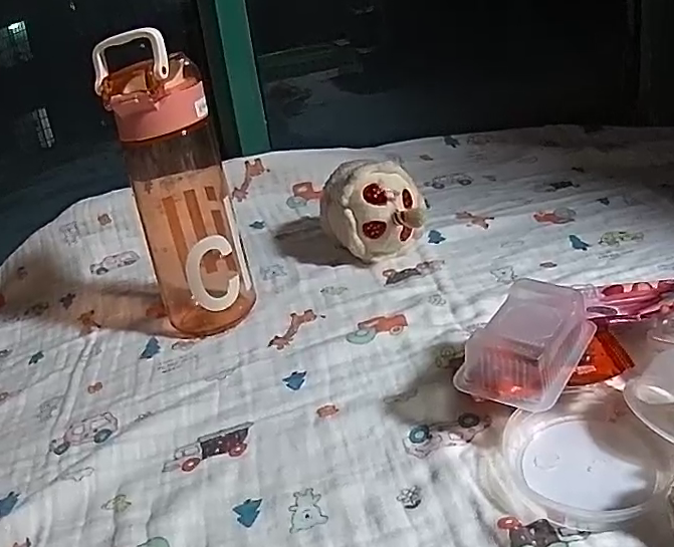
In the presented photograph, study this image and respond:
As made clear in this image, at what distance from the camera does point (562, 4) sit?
753 millimetres

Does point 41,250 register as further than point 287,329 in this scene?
Yes

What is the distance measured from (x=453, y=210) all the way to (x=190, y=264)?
293 mm

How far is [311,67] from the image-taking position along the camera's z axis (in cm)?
68.7

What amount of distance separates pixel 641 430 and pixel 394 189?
281 mm

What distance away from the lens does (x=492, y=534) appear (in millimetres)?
265

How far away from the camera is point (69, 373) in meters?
0.466

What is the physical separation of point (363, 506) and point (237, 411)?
0.121 metres

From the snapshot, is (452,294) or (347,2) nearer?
(452,294)

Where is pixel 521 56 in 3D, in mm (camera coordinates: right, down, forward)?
(230, -300, 765)

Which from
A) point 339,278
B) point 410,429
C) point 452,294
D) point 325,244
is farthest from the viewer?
point 325,244

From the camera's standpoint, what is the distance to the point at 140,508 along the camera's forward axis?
0.320 metres

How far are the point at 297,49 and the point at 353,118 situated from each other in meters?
0.110

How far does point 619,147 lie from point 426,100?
0.247m

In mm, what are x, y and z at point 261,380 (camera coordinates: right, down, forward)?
(-51, 71, 409)

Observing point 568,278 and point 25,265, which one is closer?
point 568,278

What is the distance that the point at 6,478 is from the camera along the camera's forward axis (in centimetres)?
36.5

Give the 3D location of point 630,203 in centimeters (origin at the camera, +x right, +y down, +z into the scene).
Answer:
(30.2, -8.8, 60.2)

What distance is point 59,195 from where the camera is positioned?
2.105 feet

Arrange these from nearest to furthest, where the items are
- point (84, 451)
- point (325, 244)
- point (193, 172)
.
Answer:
point (84, 451) < point (193, 172) < point (325, 244)

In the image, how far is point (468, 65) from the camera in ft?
2.454

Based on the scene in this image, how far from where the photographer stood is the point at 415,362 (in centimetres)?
40.0

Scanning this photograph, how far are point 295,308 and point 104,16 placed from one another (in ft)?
1.281
